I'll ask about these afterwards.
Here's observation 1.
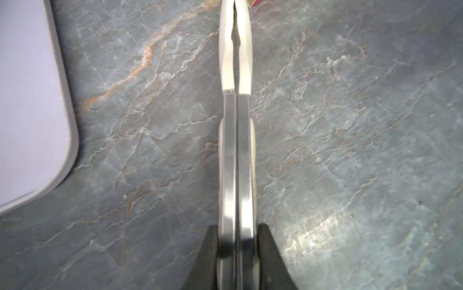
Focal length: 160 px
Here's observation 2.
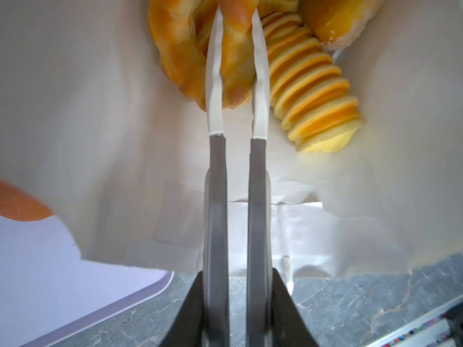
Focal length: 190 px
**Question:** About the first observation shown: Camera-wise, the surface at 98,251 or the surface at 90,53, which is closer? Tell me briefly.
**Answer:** Looks like the surface at 98,251.

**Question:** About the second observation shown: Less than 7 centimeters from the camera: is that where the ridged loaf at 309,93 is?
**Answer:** No.

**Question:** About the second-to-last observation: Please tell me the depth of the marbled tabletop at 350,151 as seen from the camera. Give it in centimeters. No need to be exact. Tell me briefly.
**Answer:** Close to 13 centimeters.

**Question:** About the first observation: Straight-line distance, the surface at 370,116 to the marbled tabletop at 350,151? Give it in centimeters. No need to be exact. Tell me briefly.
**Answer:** Roughly 3 centimeters in a straight line.

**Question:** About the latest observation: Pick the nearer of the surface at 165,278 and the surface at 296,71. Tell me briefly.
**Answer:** Looks like the surface at 296,71.

